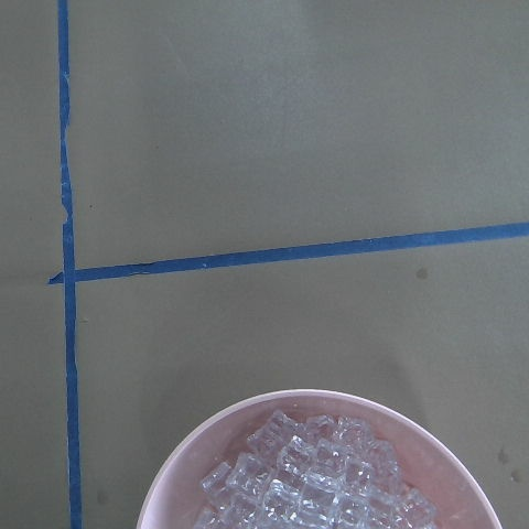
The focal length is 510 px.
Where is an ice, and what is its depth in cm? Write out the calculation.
Position in the image: (249, 478)
Opposite edges: (241, 491), (258, 458)
Size in the image = √((258 - 241)² + (491 - 458)²) = 37 px
True size ≈ 2.4 cm
Depth = focal length · true size / size in the image = 510 · 2.4 / 37 = 33.1 cm
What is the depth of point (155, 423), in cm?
39.6
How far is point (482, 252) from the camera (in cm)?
37.5
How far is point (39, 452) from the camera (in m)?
0.408
